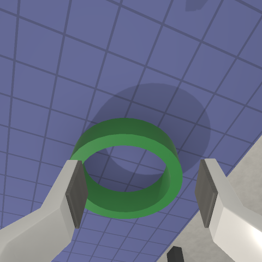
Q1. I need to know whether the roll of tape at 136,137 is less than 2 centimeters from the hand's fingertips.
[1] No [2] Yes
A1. [1]

